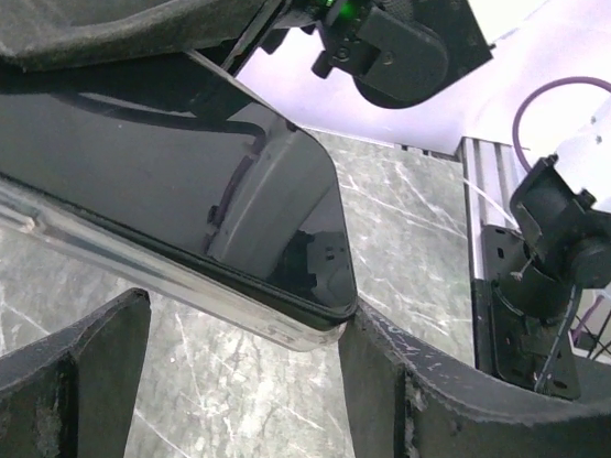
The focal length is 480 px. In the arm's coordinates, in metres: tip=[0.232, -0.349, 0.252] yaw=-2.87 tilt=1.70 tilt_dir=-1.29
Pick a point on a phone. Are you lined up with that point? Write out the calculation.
Phone: pixel (130, 159)
Going straight down, the gripper lands at: (241, 297)
Error right in the picture ≈ -0.025 m
Error up in the picture ≈ -0.014 m, ignoring height (the point only appears above the landing spot because of the viewpoint)
Picture right, in the arm's axes = (cos(yaw), sin(yaw)) = (cos(-2.87), sin(-2.87)) = (-0.963, -0.268)
Picture up, in the arm's axes = (-sin(yaw), cos(yaw)) = (0.268, -0.963)
Move = error right × picture right + error up × picture up = -0.025 × (-0.963, -0.268) + (-0.014) × (0.268, -0.963) = (0.020, 0.020) m
Target = tip + move = (0.232, -0.349) + (0.020, 0.020) = (0.252, -0.329) m
Distance to move = √(0.020² + 0.020²) = 0.028 m
Lined up (within 0.02 m)? 0.028 ≥ 0.02, so no
